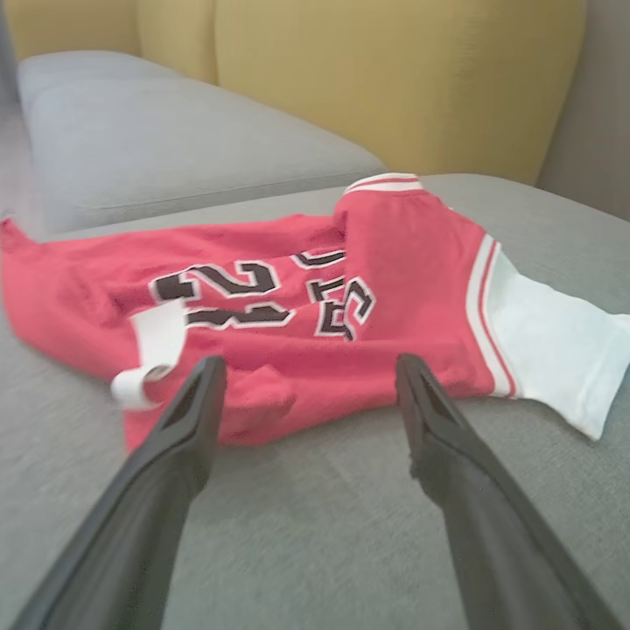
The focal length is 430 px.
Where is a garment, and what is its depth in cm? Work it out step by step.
Location: (297, 294)
Endpoints: (8, 316), (590, 304)
Size in pixels = sqrt((590 - 8)^2 + (316 - 304)^2) = 582 px
True size: about 39.4 cm
Distance from the camera = focal length * true size / size in pixels = 430 * 39.4 / 582 = 29.1 cm
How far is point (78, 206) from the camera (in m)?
0.56
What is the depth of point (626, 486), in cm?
21.2
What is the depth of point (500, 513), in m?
0.06
